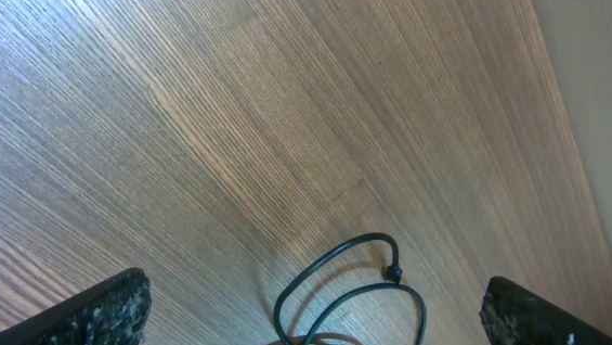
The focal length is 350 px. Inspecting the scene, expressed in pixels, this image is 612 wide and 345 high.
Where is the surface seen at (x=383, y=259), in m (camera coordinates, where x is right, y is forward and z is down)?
(0.079, 0.353, 0.088)

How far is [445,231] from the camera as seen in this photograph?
15.00 inches

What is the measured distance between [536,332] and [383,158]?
26.5cm

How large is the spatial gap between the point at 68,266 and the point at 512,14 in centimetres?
46.9

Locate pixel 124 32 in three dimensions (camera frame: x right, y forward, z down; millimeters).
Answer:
(-119, 233, -92)

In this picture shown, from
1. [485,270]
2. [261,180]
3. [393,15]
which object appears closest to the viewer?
[261,180]

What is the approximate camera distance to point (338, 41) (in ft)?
0.963

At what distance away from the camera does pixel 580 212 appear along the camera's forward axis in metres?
0.481

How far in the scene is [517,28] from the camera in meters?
0.373

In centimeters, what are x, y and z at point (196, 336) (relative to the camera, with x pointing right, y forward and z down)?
(-8.8, 28.9, 13.3)

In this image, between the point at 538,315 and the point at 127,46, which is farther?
the point at 127,46

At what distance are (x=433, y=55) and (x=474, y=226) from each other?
200 millimetres

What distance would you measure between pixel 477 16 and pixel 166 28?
0.297 meters

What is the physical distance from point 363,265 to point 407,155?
0.380 feet

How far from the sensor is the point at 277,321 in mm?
315

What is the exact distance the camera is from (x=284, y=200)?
0.980 ft

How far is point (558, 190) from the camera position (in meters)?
0.451

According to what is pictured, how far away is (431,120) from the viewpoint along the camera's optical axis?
34.7cm

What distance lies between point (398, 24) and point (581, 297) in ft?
1.694

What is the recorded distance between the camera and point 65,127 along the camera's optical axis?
23.0cm

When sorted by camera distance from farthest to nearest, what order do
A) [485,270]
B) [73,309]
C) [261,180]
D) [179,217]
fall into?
[485,270] → [261,180] → [179,217] → [73,309]

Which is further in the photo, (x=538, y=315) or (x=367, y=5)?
(x=367, y=5)
